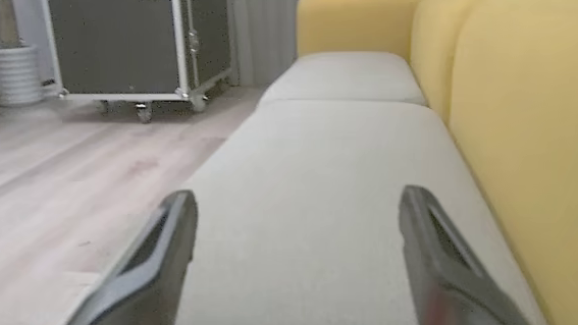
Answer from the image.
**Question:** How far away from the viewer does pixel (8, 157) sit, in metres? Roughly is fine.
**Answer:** approx. 2.19m

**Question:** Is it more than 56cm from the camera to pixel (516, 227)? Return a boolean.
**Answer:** true

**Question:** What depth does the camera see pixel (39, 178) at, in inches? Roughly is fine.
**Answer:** approx. 76in

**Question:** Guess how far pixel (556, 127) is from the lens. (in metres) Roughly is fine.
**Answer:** approx. 0.63m

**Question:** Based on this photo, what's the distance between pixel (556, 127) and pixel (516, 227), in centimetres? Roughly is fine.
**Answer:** approx. 18cm

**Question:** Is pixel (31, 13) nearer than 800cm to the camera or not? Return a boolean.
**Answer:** true

